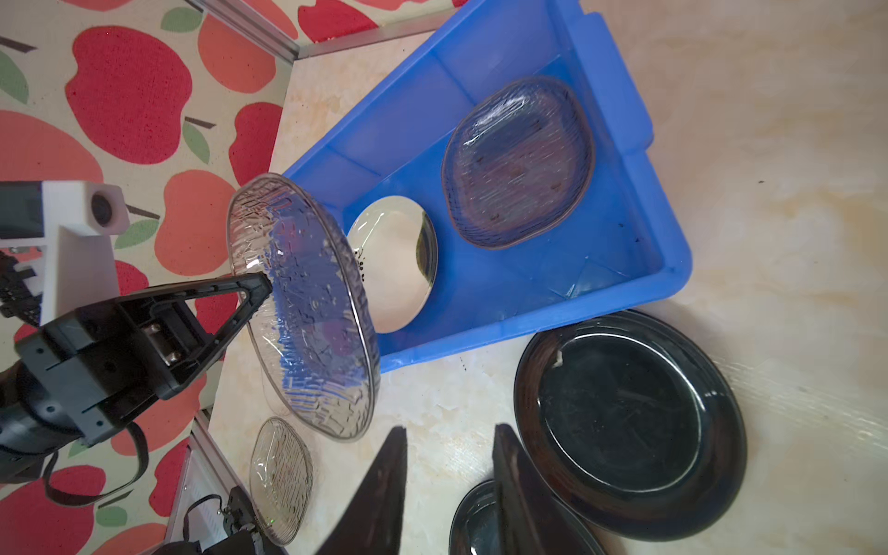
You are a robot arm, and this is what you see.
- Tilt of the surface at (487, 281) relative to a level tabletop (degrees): 1
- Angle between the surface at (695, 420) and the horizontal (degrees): 27
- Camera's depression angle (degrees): 56
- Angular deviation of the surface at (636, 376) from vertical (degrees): 84
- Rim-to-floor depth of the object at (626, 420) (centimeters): 1.6
